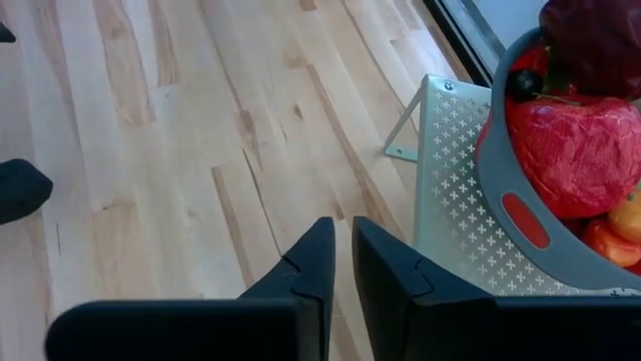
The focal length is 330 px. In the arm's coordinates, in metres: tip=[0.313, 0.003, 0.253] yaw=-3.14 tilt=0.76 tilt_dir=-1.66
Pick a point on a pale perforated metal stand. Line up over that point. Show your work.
Pale perforated metal stand: at (462, 240)
Going straight down, the gripper lands at: (308, 289)
Error right in the picture ≈ 0.113 m
Error up in the picture ≈ 0.029 m
Picture right, in the arm's axes = (cos(yaw), sin(yaw)) = (cos(-3.14), sin(-3.14)) = (-1.000, -0.002)
Picture up, in the arm's axes = (-sin(yaw), cos(yaw)) = (0.002, -1.000)
Move = error right × picture right + error up × picture up = 0.113 × (-1.000, -0.002) + 0.029 × (0.002, -1.000) = (-0.113, -0.029) m
Goal = tip + move = (0.313, 0.003) + (-0.113, -0.029) = (0.200, -0.026) m
Length of the move = √((-0.113)² + (-0.029)²) = 0.117 m
Already lined up (within 0.02 m)? 0.117 ≥ 0.02, so no
